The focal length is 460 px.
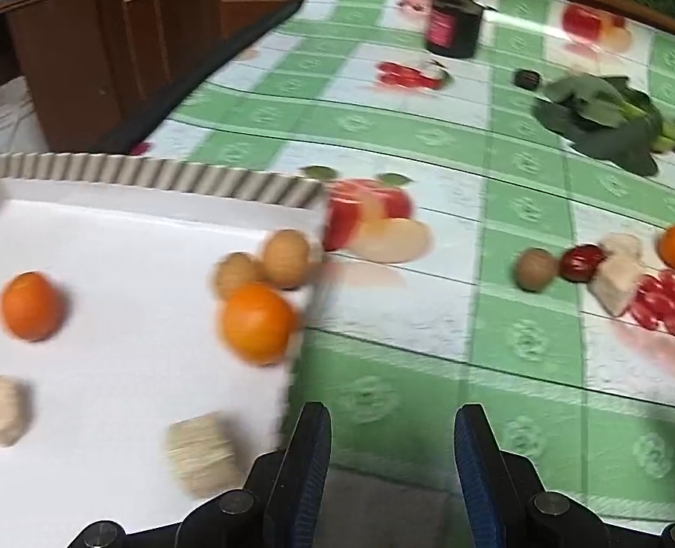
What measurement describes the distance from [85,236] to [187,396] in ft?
0.398

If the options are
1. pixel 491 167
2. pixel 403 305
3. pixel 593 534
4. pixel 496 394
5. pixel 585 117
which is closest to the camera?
pixel 593 534

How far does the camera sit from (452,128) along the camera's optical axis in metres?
0.324

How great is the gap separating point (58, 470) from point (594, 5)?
131.6cm

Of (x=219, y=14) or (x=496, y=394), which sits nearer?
(x=496, y=394)

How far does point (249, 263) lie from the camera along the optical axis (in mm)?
202

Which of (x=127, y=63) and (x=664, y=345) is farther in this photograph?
(x=127, y=63)

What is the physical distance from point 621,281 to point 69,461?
0.269 m

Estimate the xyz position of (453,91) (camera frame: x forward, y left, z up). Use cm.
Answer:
(36.7, -9.6, 15.9)

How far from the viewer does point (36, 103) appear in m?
1.301

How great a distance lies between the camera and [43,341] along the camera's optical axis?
190 millimetres

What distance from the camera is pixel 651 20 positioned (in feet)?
2.861

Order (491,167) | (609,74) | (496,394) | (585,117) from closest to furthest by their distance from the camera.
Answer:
(496,394), (491,167), (585,117), (609,74)

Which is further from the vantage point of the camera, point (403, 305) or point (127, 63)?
point (127, 63)

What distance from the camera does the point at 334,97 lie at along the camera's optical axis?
1.158ft

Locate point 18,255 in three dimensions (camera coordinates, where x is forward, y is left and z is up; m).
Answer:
(0.221, 0.186, 0.014)

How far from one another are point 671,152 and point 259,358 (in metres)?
0.406

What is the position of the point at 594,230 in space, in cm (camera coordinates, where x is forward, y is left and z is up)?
(25.6, -16.0, 3.0)

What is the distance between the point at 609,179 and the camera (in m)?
0.293

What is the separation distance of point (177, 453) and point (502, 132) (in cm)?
30.9

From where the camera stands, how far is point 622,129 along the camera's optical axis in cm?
30.7

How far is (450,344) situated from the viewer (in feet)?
0.668

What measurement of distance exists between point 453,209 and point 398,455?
0.497 ft
